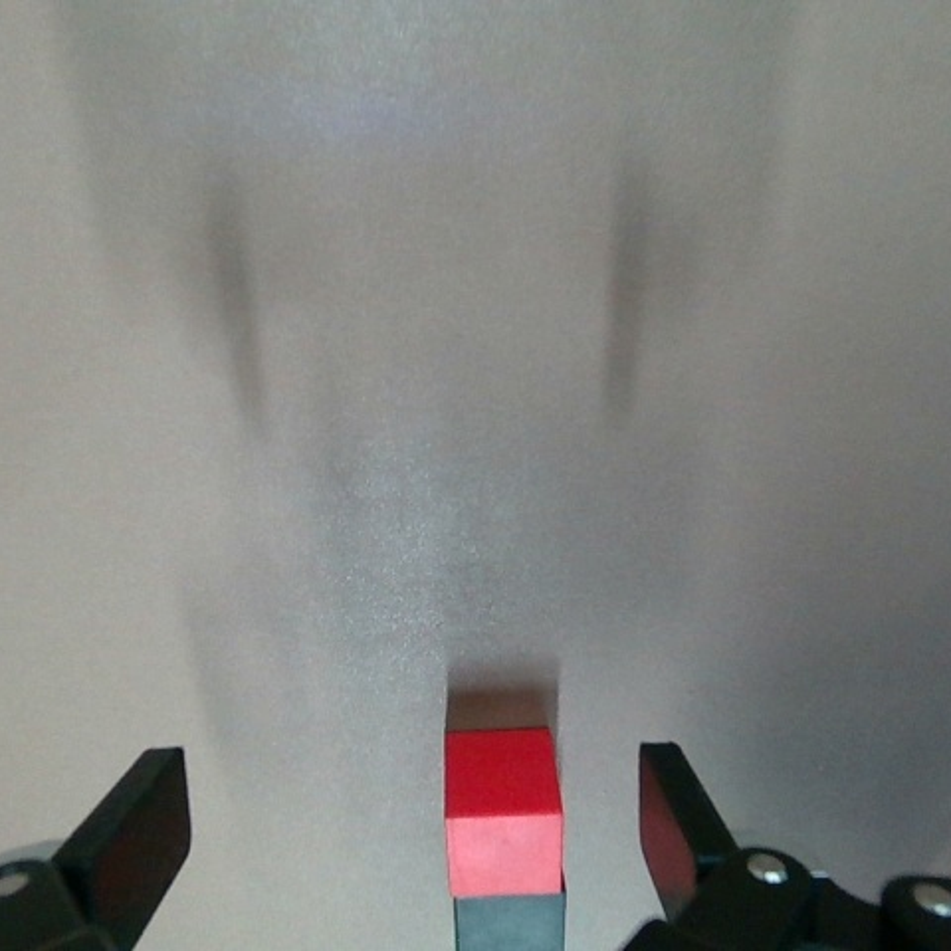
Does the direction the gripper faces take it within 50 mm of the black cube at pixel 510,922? No.
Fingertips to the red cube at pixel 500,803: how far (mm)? 74 mm.
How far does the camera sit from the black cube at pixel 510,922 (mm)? 243 mm.
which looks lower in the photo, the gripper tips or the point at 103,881 The point at 103,881.
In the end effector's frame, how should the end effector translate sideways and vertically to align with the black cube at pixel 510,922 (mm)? 26 mm to the right and 90 mm down.
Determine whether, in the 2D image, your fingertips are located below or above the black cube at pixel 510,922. Above.
